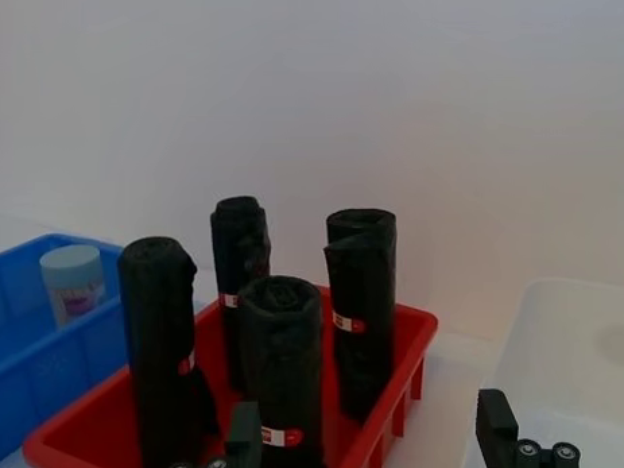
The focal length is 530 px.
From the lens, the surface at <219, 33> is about 528 millimeters away.
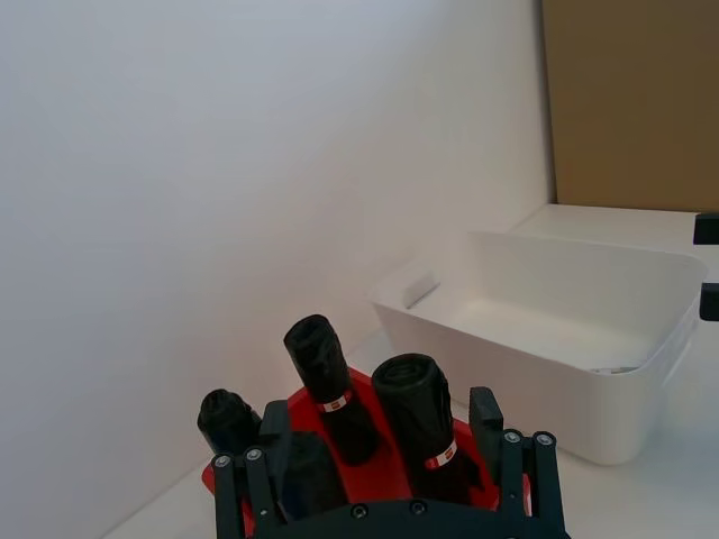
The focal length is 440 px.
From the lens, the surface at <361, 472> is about 430 millimeters away.
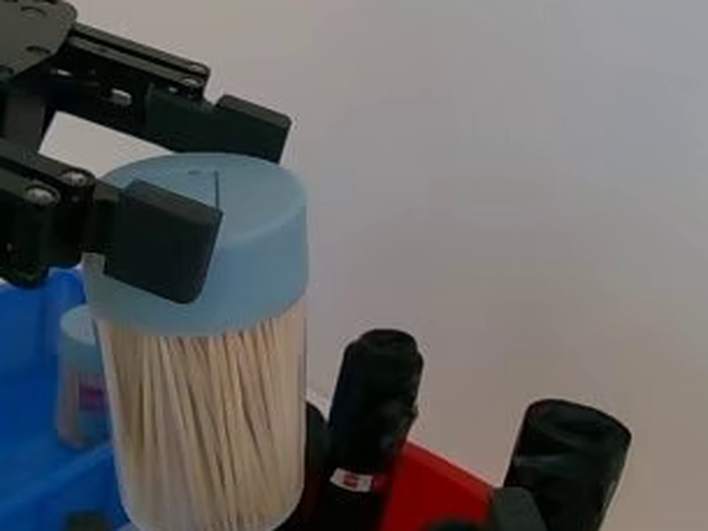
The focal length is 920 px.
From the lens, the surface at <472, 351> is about 605 millimeters away.
